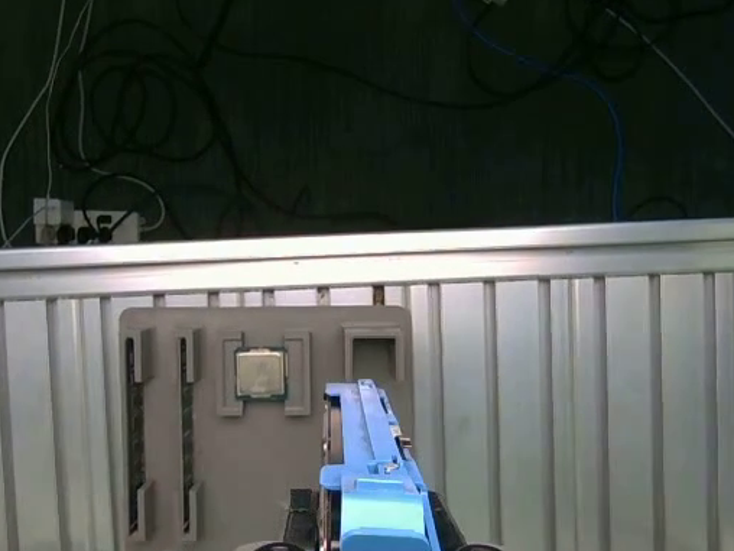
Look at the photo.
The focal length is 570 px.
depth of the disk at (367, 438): 167 mm.
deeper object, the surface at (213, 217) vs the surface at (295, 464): The surface at (213, 217).
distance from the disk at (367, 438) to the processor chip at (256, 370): 238 mm.
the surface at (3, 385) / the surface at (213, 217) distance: 863 mm.
